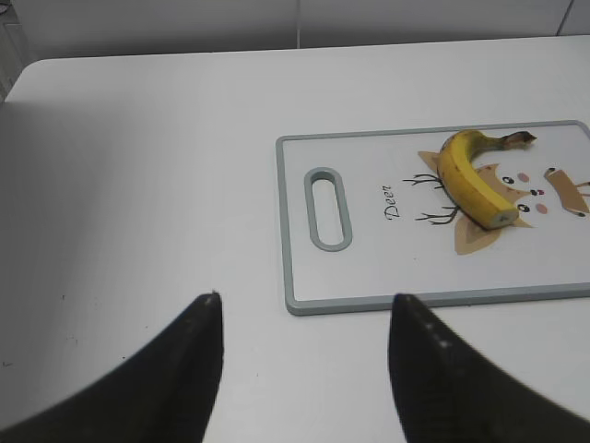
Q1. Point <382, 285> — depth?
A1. From where the picture was taken, point <382, 285> is about 15.8 inches away.

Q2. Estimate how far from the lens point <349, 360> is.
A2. Point <349, 360> appears at a camera distance of 14.3 inches.

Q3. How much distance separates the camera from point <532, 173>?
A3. From where the picture was taken, point <532, 173> is about 19.4 inches away.

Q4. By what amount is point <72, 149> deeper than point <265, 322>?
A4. From the viewpoint, point <72, 149> is farther than point <265, 322> by approximately 6.0 inches.

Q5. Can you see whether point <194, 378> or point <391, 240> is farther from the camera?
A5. Depth comparison of point <194, 378> and point <391, 240>: the farther is point <391, 240>.

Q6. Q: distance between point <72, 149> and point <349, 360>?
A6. A straight line from point <72, 149> to point <349, 360> would be 15.8 inches long.

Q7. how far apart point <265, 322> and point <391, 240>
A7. Going straight from point <265, 322> to point <391, 240> covers 5.6 inches.

